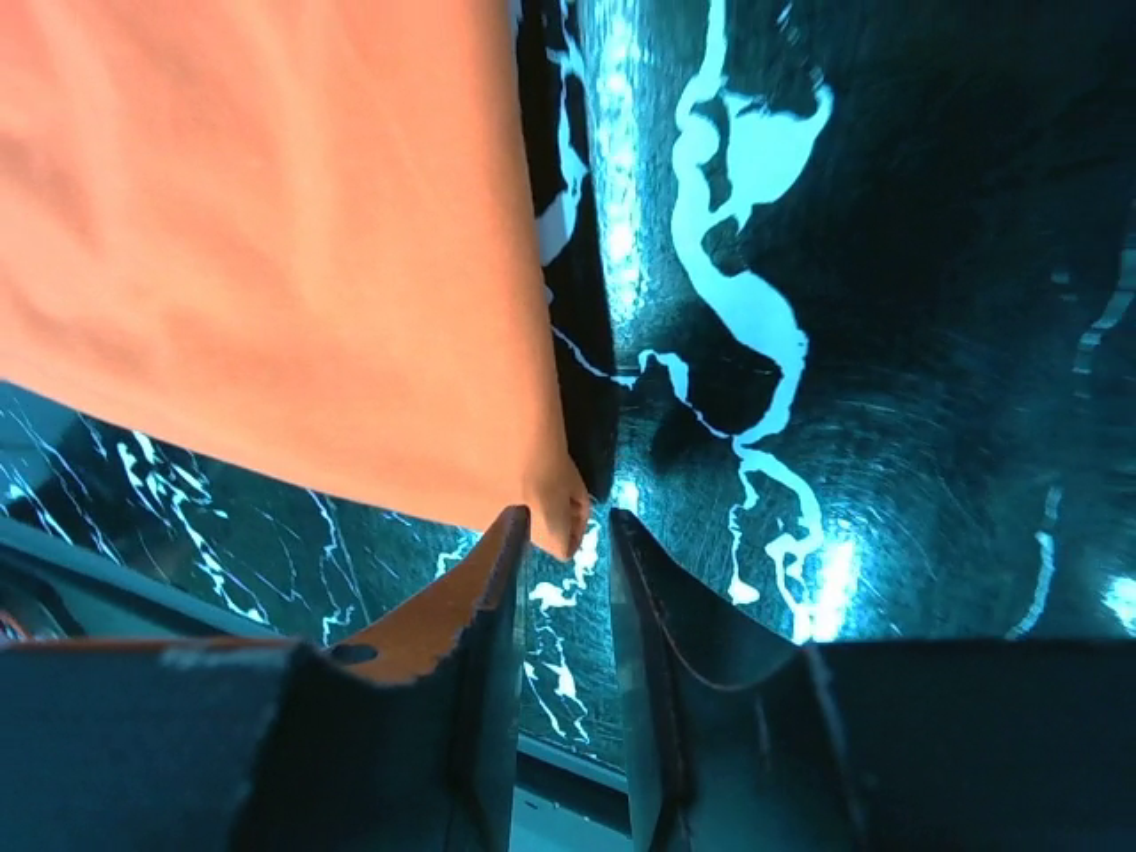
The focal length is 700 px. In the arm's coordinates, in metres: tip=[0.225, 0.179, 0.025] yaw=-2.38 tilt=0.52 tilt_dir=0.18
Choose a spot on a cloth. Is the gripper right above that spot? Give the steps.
Cloth: at (270, 261)
Going straight down, the gripper lands at: (585, 499)
Error right in the picture ≈ -0.074 m
Error up in the picture ≈ 0.047 m
Picture right, in the arm's axes = (cos(yaw), sin(yaw)) = (cos(-2.38), sin(-2.38)) = (-0.724, -0.690)
Picture up, in the arm's axes = (-sin(yaw), cos(yaw)) = (0.690, -0.724)
Move = error right * picture right + error up * picture up = -0.074 * (-0.724, -0.690) + 0.047 * (0.690, -0.724) = (0.086, 0.017) m
Target = tip + move = (0.225, 0.179) + (0.086, 0.017) = (0.311, 0.196) m
Distance to move = sqrt(0.086^2 + 0.017^2) = 0.088 m
Lined up (within 0.02 m)? 0.088 >= 0.02, so no
